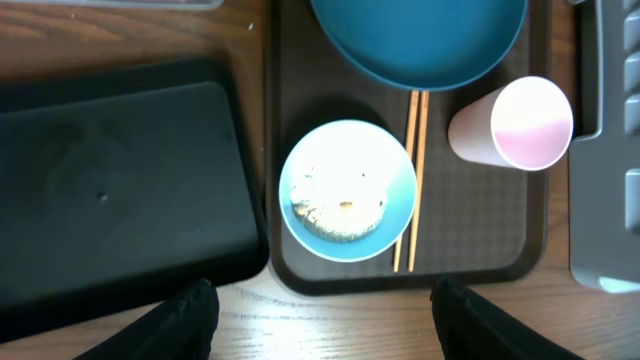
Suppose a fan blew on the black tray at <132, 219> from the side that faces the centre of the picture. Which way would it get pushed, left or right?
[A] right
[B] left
[B] left

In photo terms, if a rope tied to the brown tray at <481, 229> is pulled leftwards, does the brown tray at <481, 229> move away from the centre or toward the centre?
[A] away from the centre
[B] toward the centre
[B] toward the centre

